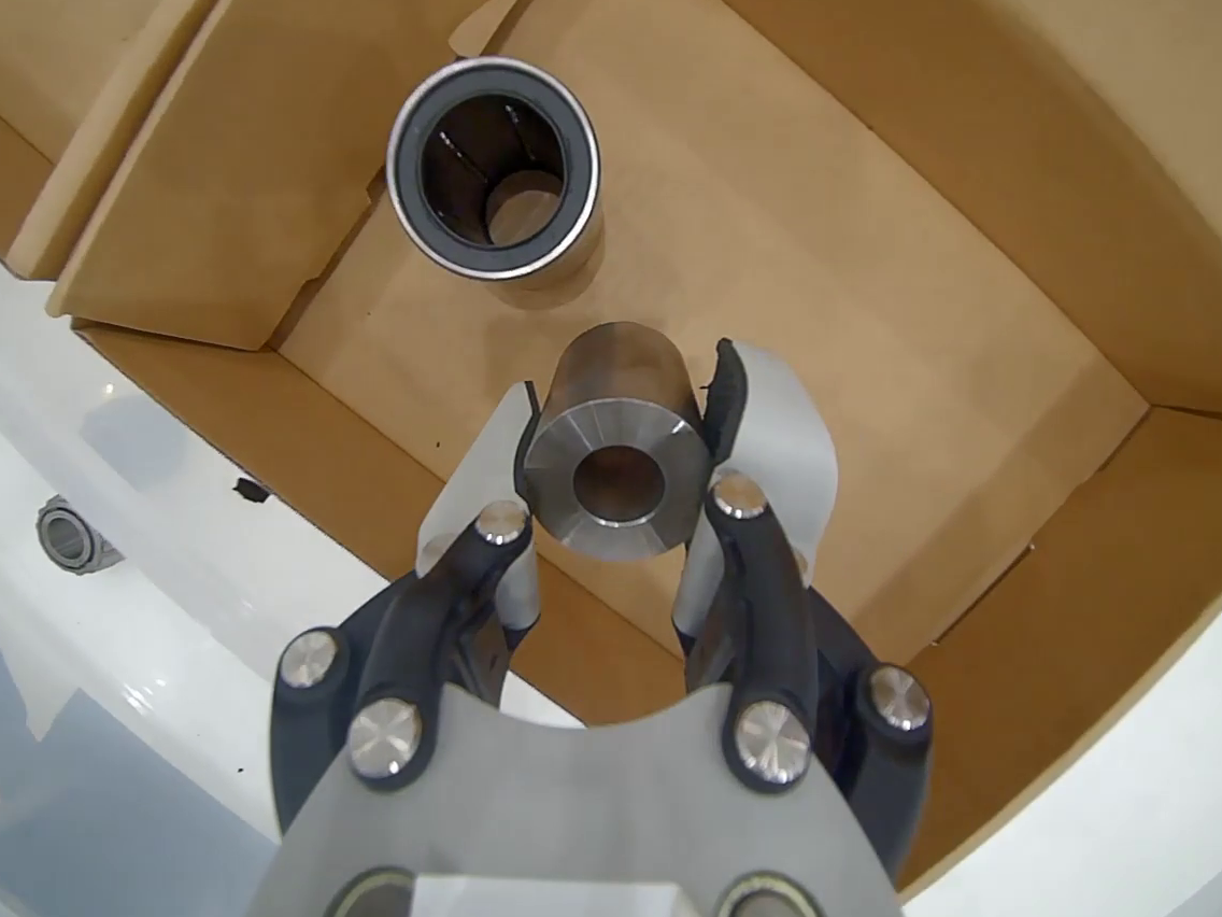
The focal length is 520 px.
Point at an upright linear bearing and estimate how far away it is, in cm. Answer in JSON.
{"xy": [489, 165], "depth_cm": 16.1}
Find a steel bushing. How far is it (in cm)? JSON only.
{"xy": [615, 483], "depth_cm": 10.7}
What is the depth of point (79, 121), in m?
0.186
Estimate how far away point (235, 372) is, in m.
0.172
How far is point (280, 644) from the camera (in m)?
0.224
